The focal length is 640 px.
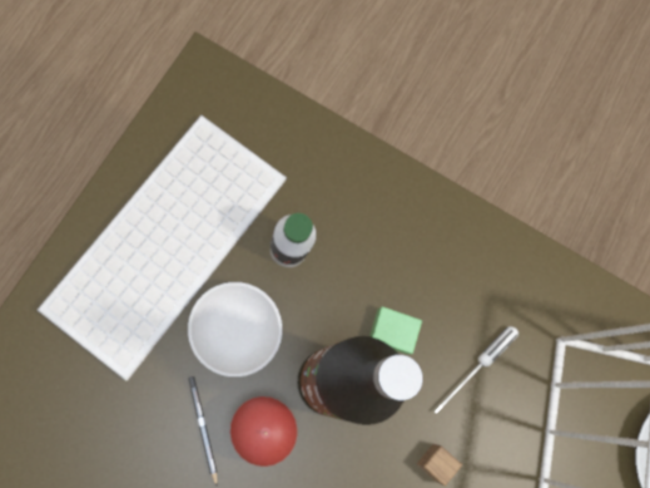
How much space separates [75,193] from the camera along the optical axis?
5.109 feet

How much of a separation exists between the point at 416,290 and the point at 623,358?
251mm

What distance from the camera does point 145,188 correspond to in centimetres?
74.4

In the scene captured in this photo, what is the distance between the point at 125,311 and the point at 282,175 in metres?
0.25

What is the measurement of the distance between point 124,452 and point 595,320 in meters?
0.57

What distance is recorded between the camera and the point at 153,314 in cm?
71.0

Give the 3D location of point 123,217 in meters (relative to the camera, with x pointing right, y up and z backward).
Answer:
(-0.237, 0.031, -0.732)

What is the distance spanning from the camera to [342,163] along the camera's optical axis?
80.4 centimetres

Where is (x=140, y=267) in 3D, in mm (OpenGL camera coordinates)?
(-212, -27, -720)

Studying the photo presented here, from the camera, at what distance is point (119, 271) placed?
2.355 ft

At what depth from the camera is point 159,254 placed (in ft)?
2.38

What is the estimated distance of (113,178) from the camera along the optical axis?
2.476 ft

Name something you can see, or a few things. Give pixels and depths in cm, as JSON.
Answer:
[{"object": "bowl", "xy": [234, 329], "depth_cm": 73.4}, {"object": "block", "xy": [396, 330], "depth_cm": 74.6}, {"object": "pencil", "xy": [203, 428], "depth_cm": 70.1}, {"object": "bottle", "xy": [292, 240], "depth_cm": 66.6}]

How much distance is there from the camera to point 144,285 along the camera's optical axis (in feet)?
2.35
